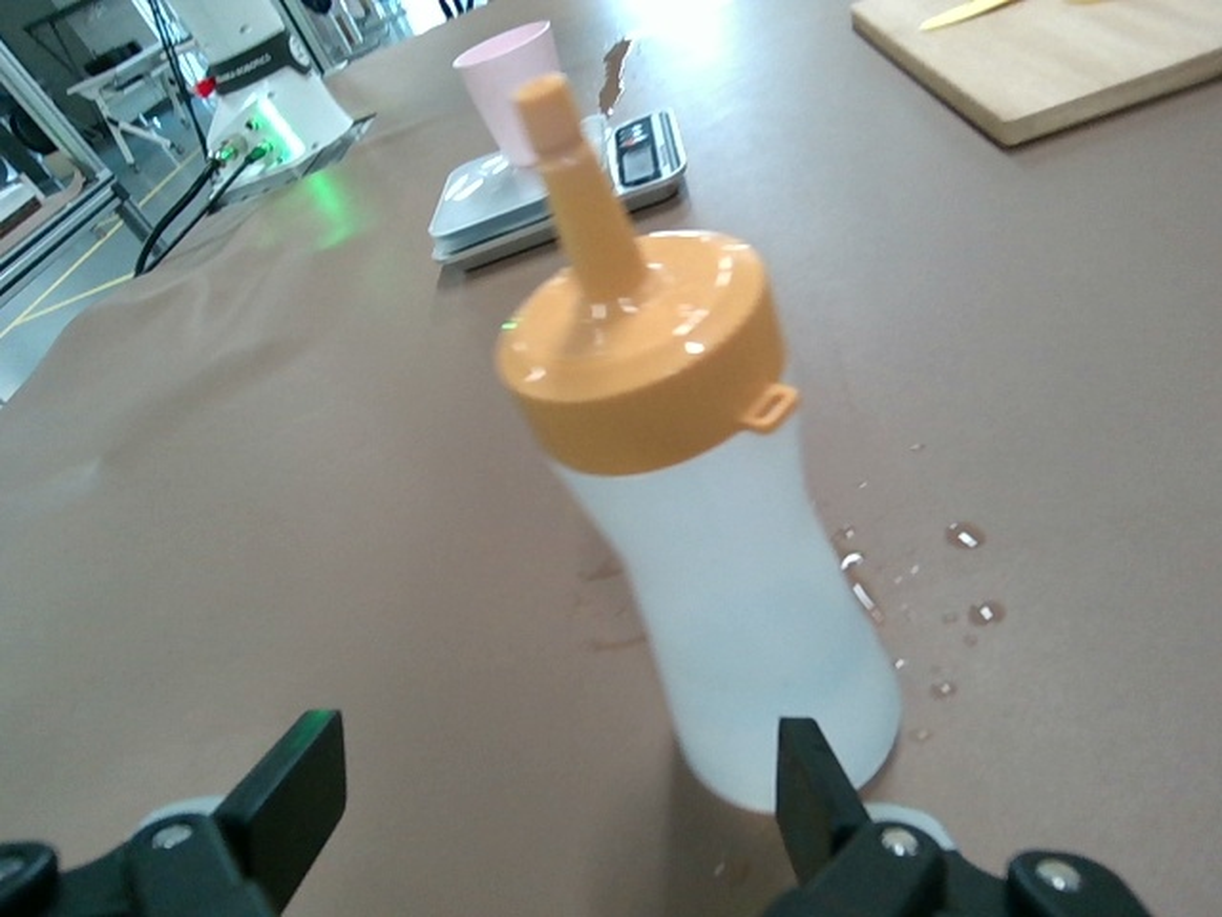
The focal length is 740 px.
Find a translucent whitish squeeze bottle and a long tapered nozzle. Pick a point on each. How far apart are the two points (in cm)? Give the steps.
Translucent whitish squeeze bottle: pixel (642, 362), depth ~ 12.0 cm
Long tapered nozzle: pixel (587, 211), depth ~ 12.0 cm
Gap in the image plane ~ 2.6 cm
Depth gap = 12.0 - 12.0 = 0.0 cm
Straight-line distance = sqrt(gap in the image plane**2 + depth gap**2) = sqrt(2.6**2 + 0.0**2) = 2.6 cm
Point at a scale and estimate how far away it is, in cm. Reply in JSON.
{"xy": [489, 218], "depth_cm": 53.8}
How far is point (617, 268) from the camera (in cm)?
12.6
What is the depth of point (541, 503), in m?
0.35
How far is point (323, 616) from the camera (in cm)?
34.8
